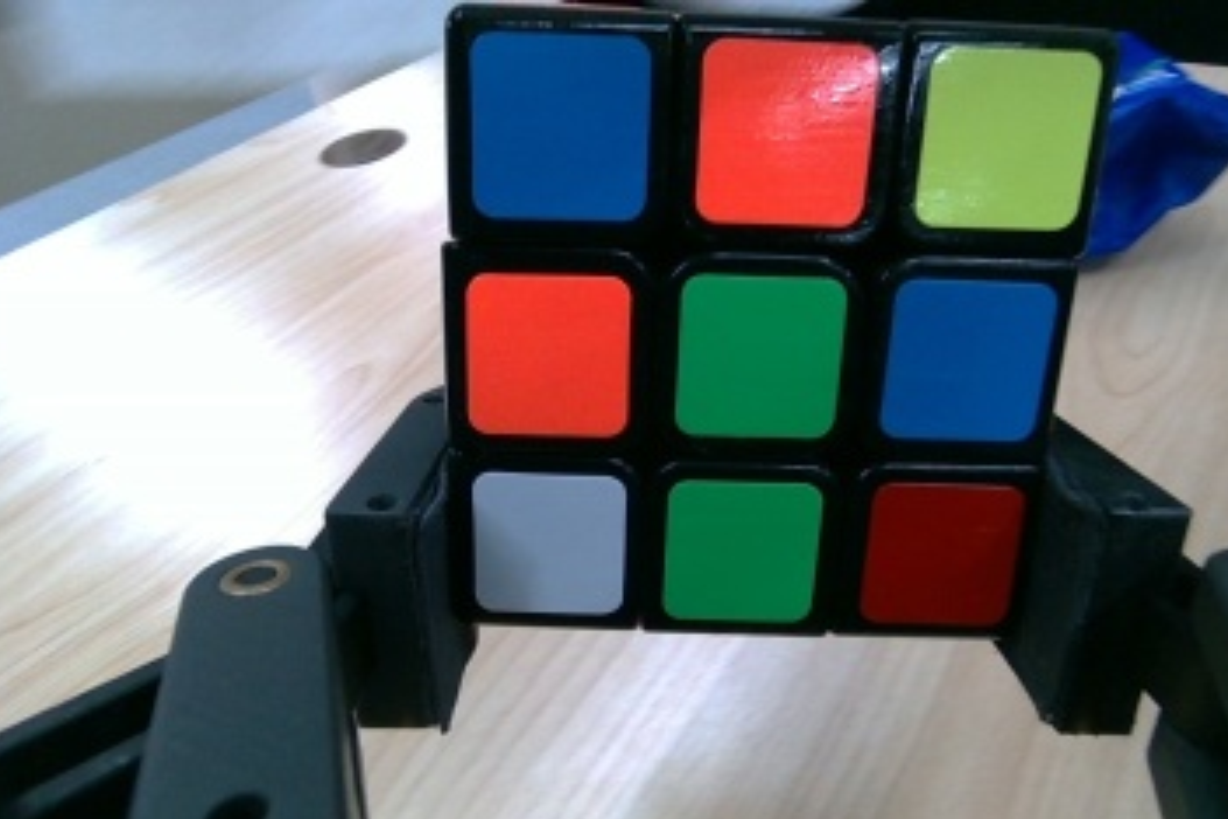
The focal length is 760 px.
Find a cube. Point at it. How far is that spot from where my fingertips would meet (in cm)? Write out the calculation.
Where the fingertips would meet: pixel (703, 433), depth ≈ 11.2 cm
Cube: pixel (750, 330), depth ≈ 7.8 cm
Ahead = object depth − fingertip depth = 7.8 − 11.2 = -3.4 cm
Right of the fingertips ≈ 0.2 cm
Down from the fingertips ≈ -1.1 cm
Straight-line distance = √(ahead² + right² + down²) = √((-3.4)² + 0.2² + (-1.1)²) = 3.6 cm
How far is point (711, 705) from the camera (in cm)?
16.9
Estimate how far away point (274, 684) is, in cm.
5.7
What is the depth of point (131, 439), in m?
0.260
